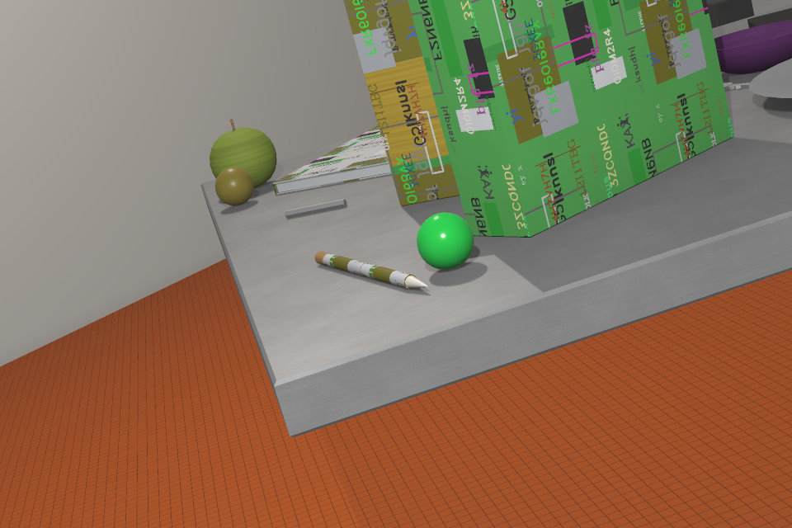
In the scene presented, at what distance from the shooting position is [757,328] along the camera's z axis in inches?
94.31

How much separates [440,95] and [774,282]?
2065 mm

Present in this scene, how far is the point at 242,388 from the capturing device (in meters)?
2.911

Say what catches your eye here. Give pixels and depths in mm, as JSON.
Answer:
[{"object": "ball", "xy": [445, 241], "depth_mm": 665}]

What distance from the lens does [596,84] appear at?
0.729m

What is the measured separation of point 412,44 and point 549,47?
6.28 inches

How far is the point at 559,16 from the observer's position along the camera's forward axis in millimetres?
709

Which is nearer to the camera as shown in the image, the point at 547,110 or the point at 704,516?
the point at 547,110

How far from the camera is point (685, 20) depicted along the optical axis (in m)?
0.775

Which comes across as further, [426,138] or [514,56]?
[426,138]

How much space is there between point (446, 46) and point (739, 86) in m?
0.363

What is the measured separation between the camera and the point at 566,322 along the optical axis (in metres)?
0.600

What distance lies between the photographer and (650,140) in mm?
759

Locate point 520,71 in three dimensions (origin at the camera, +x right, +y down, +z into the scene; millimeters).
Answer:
(70, -109, 692)

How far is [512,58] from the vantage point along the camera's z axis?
0.688m

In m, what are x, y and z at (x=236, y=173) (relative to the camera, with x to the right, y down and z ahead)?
(-0.139, -0.079, 1.065)

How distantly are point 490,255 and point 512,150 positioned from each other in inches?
2.39

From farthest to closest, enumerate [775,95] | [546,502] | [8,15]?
[8,15]
[546,502]
[775,95]
